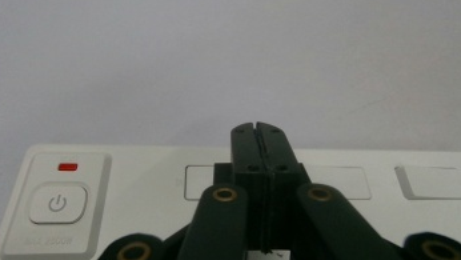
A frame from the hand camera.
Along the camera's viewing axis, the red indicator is 4.2 inches out.
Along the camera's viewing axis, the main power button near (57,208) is 3.9 inches out.
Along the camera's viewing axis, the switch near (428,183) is 4.6 inches out.
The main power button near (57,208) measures 0.7 inches across.
